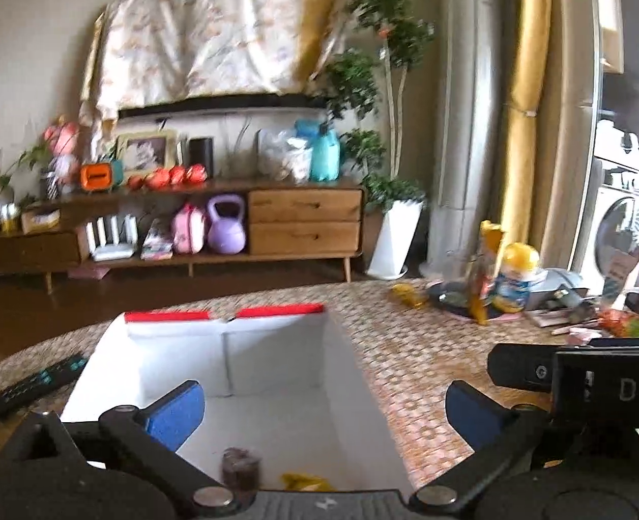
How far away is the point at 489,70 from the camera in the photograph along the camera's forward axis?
143.1cm

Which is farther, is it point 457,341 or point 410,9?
point 410,9

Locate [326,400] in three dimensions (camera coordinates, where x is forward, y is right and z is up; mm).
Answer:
(377, 7, -144)

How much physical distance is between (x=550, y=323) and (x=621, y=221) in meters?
1.599

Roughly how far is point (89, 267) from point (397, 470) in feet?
5.905

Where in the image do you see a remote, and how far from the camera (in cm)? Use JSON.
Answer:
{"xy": [32, 387], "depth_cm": 33.3}

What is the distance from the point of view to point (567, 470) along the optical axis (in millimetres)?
56

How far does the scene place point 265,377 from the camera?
378 millimetres

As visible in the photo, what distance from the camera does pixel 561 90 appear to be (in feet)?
4.182

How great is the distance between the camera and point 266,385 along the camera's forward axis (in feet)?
1.252

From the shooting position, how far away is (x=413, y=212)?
67.67 inches

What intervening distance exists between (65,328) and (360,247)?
1353 millimetres

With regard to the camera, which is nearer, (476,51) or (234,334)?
(234,334)

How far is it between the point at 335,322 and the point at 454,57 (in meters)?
1.616

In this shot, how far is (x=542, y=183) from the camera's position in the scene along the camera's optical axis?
1.473 metres

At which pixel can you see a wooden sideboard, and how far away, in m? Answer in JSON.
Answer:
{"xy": [306, 238], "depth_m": 1.676}

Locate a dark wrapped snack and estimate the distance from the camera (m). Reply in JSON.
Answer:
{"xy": [241, 468], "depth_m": 0.257}

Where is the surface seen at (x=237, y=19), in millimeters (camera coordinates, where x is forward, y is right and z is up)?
(1451, -369, 1088)

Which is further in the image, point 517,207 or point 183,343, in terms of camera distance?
point 517,207

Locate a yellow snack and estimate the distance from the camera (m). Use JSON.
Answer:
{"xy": [307, 482], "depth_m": 0.247}

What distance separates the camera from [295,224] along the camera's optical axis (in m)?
1.645
